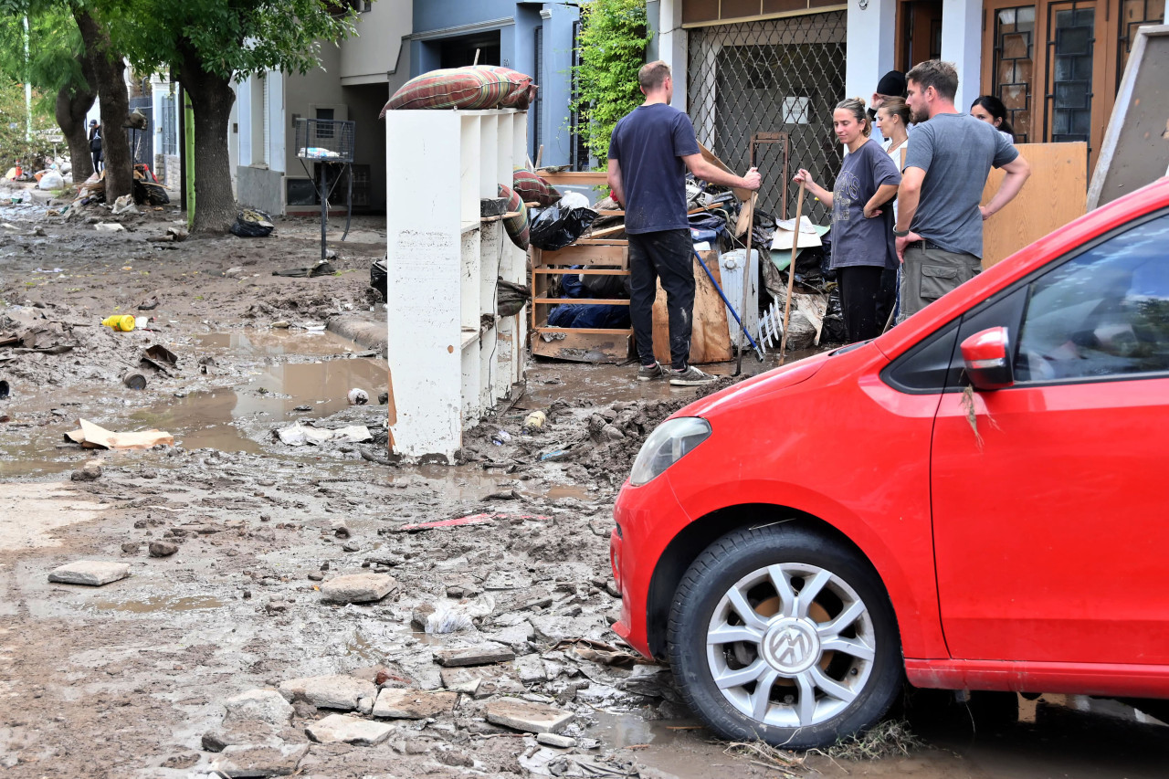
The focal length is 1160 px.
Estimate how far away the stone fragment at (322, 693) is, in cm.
388.9
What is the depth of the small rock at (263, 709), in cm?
376.4
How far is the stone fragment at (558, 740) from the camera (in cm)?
360.7
